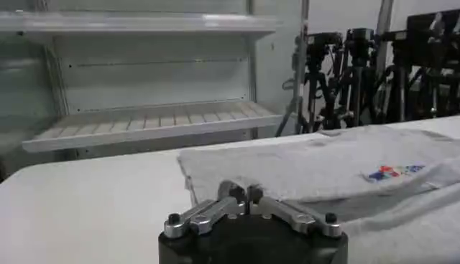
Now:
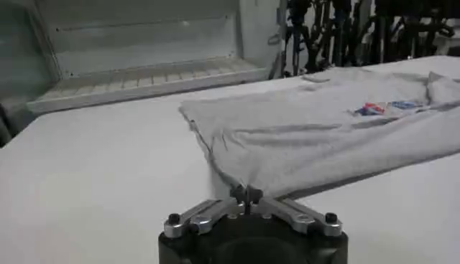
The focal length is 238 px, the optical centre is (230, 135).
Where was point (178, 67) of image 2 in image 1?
[188, 107]
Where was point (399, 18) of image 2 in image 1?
[418, 68]
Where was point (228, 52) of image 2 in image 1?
[241, 95]
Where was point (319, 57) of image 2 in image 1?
[336, 104]
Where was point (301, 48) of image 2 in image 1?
[318, 95]
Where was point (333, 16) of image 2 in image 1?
[350, 64]
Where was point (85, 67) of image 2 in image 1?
[93, 104]
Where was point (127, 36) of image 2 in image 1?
[139, 75]
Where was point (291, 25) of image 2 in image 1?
[307, 71]
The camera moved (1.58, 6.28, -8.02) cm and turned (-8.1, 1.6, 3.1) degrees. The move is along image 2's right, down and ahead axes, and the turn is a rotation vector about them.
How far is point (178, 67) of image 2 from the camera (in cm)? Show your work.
Same point in image 1: (188, 107)
Lens distortion: small
Without the rotation = (188, 107) rotated by (8.1, -1.6, -3.1) degrees = (177, 74)
Disparity in y = 74 - 67 = 7 px, too small to triangulate
Depth ~ 120.3 cm
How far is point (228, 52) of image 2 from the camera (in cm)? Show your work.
Same point in image 1: (241, 95)
Lens distortion: small
Without the rotation = (241, 95) rotated by (8.1, -1.6, -3.1) degrees = (231, 59)
Disparity in y = 59 - 52 = 7 px, too small to triangulate
Depth ~ 132.2 cm
